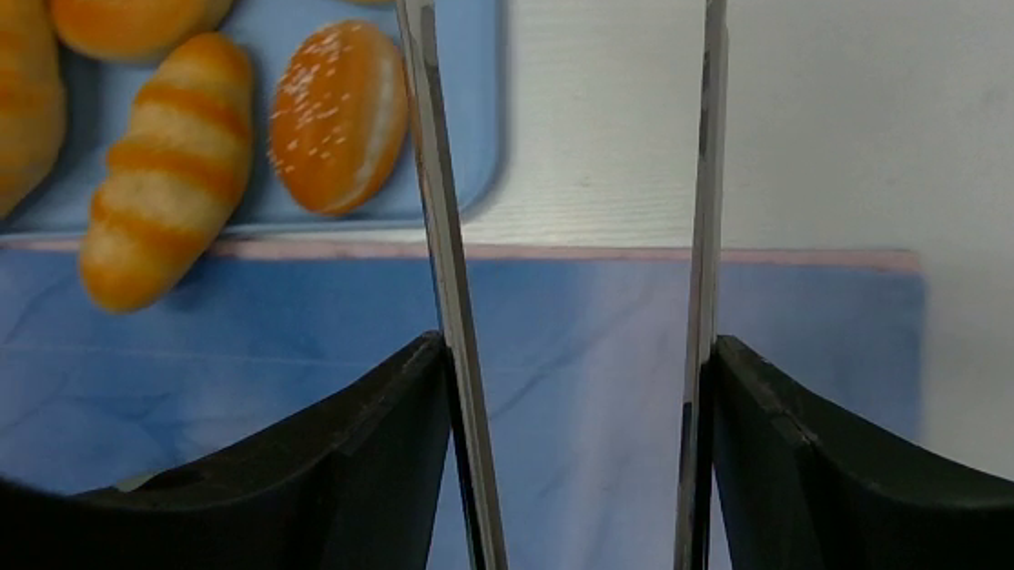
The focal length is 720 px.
If the bread seen at x=168, y=195 had to go to where the blue tray seen at x=277, y=11 is, what would the move be in the camera's left/right, up/down and forward/back directions? I need it in centimeters.
right: 3.0, up: 8.9, forward: 3.7
Does the width of the bread exceed 10 cm?
no
